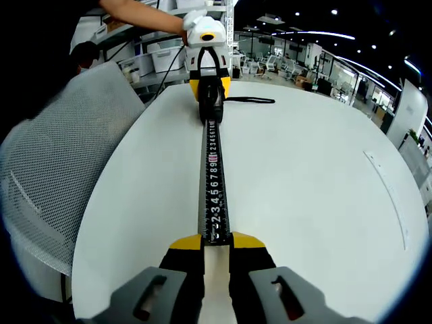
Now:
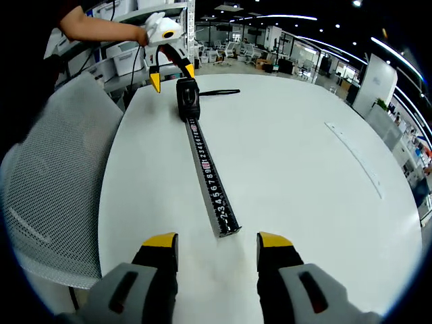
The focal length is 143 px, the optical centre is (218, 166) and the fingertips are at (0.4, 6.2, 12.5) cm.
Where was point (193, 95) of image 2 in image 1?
[215, 93]
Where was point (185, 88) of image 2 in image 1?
[208, 84]
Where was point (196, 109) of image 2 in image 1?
[218, 110]
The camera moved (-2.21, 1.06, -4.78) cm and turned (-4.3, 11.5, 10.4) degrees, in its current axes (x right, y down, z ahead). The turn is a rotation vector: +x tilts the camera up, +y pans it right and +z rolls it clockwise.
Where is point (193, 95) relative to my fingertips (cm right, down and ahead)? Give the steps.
Same point in image 1: (215, 93)
Lens distortion: too large to triangulate
Depth ≈ 26.0 cm
Right of the camera ≈ -5.0 cm
Down from the camera ≈ -14.4 cm
Offset = (right, down, depth) − fingertips = (-5.0, -14.4, 26.0) − (0.4, 6.2, 12.5) = (-5.4, -20.6, 13.5) cm
Would the fingertips close on that exact spot? no
